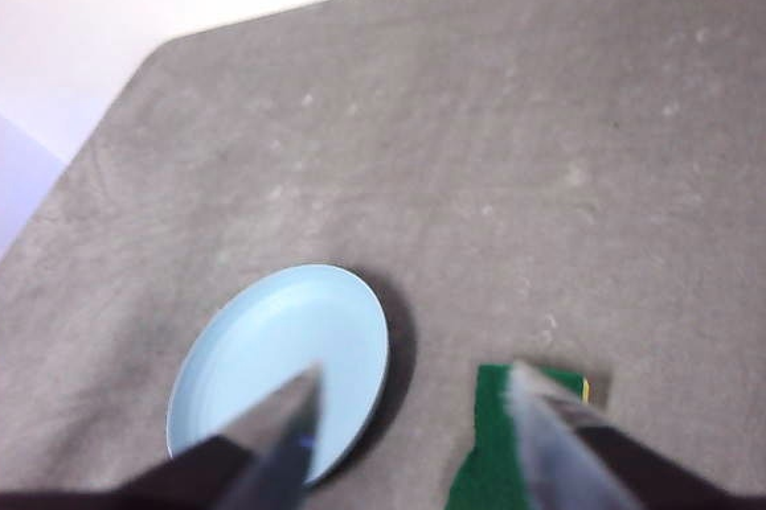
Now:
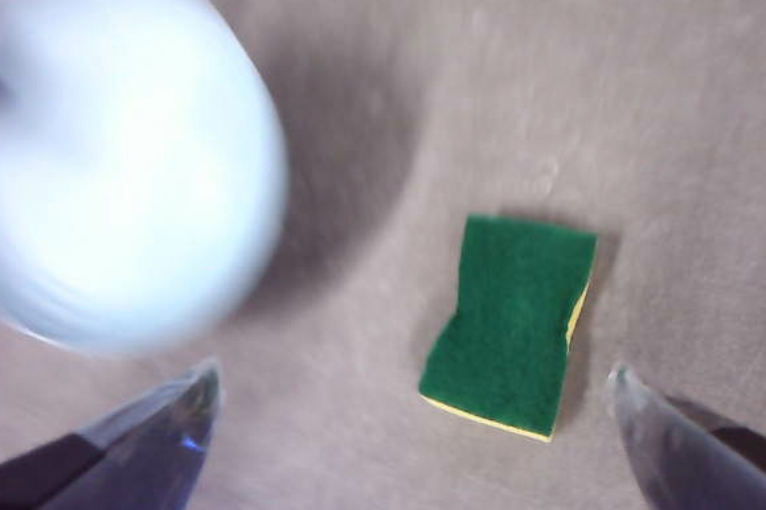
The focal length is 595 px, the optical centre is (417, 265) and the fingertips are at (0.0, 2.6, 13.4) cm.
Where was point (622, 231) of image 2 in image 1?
[612, 372]
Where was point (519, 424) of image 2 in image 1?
out of view
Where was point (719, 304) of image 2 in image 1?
[698, 430]
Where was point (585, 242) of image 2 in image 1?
[575, 379]
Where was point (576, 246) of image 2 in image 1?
[568, 383]
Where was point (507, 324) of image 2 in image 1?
[514, 453]
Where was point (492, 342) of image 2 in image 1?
[502, 471]
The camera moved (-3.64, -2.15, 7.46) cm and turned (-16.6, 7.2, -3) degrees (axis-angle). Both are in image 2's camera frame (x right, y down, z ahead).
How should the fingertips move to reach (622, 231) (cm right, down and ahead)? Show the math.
Same point in image 1: (612, 372)
Lens distortion: small
With the camera's turn undone = (612, 372) rotated by (16.6, -7.2, 3) degrees = (529, 205)
Shift in x = 529 - 622 = -93 px
Pixels from centre = 529 - 417 = 112 px
Depth = (focal length × move right - pixels from centre × move ahead) / shift = (595 × (-3.64) - 112 × 7.46) / (-93) = (-2165.8 - 835.52) / (-93) = -3001.32 / (-93) = 32.3 cm
Right of the camera = (x - centre x) × depth / focal length = (622 - 417) × 32.3 / 595 = 11.1 cm
Down from the camera = (y - centre y) × depth / focal length = (231 - 265) × 32.3 / 595 = -1.8 cm
Offset = (right, down, depth) - fingertips = (11.1, -1.8, 32.3) - (0.0, 2.6, 13.4) = (11.1, -4.4, 18.9) cm
Is that point where the fingertips would close? no
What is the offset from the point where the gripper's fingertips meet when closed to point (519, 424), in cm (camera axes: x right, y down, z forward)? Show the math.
Same point in image 1: out of view, so can't triangulate
Estimated depth ≈ 27.5 cm
Right of the camera = (x - centre x) × depth / focal length = (519 - 417) × 27.5 / 595 = 4.7 cm
Down from the camera = (y - centre y) × depth / focal length = (424 - 265) × 27.5 / 595 = 7.3 cm
Offset = (right, down, depth) - fingertips = (4.7, 7.3, 27.5) - (0.0, 2.6, 13.4) = (4.7, 4.7, 14.1) cm
Is that point where the fingertips would close? no
